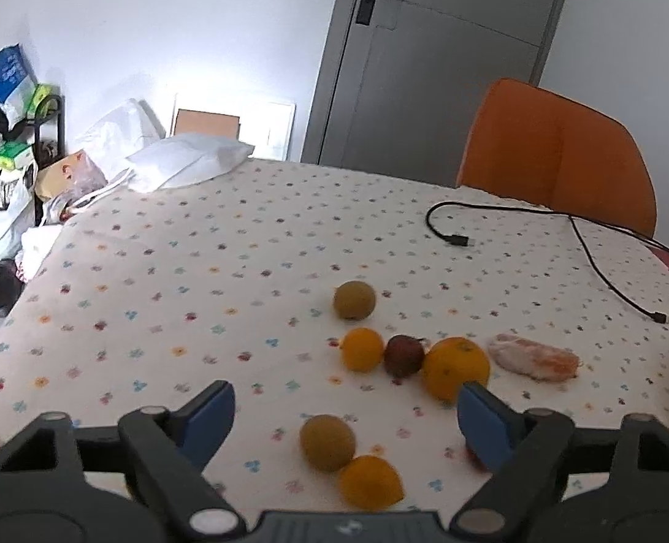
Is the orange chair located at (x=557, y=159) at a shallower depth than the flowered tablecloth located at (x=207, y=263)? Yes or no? No.
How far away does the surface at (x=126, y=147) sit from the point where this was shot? Approximately 142.2 cm.
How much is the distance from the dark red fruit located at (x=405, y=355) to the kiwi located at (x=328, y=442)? Approximately 8.4 cm.
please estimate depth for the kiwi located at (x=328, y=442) Approximately 19.6 cm.
